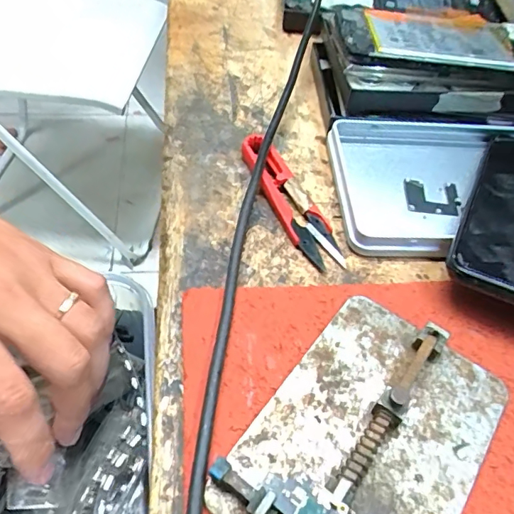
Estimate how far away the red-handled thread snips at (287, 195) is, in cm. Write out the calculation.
Opposite edges: (249, 134), (344, 269)
Actual size ~ 9.4 cm
Size in pixels = sqrt((344 - 249)**2 + (269 - 134)**2) = 165 px
Focal length ~ 480 px
Distance from the camera = focal length * actual size / size in pixels = 480 * 9.4 / 165 = 27.3 cm
